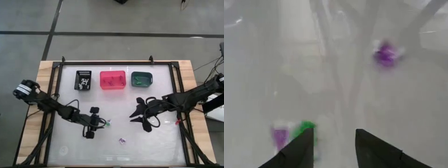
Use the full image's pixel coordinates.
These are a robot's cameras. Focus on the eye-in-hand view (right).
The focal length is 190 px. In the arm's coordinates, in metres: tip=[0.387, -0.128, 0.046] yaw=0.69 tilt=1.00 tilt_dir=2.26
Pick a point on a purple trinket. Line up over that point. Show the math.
Purple trinket: at (384, 54)
Where the gripper would land: (331, 164)
Error right in the picture ≈ 0.066 m
Error up in the picture ≈ 0.124 m
Picture right, in the arm's axes = (cos(yaw), sin(yaw)) = (cos(0.69), sin(0.69)) = (0.771, 0.637)
Picture up, in the arm's axes = (-sin(yaw), cos(yaw)) = (-0.637, 0.771)
Move = error right · picture right + error up · picture up = 0.066 · (0.771, 0.637) + 0.124 · (-0.637, 0.771) = (-0.028, 0.138) m
New position = tip + move = (0.387, -0.128) + (-0.028, 0.138) = (0.359, 0.010) m
Distance to move = √((-0.028)² + 0.138²) = 0.141 m
Lined up before the move (within 0.02 m)? 0.141 ≥ 0.02, so no
